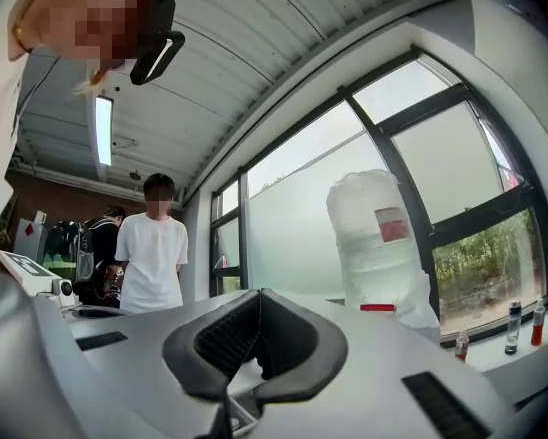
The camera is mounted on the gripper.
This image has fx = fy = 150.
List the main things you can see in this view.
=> People, windows, a large wrapped water jug, small bottles, a ceiling light
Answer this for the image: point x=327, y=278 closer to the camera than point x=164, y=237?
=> nope
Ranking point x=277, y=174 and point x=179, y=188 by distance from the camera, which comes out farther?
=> Point x=179, y=188, it's more distant.
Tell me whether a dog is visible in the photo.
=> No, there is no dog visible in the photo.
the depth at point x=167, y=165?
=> Around 2.29 m.
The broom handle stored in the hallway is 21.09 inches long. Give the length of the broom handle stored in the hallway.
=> The broom handle is 21.09 inches long.
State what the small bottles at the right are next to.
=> The window
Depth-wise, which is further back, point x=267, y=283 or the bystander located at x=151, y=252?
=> Point x=267, y=283.
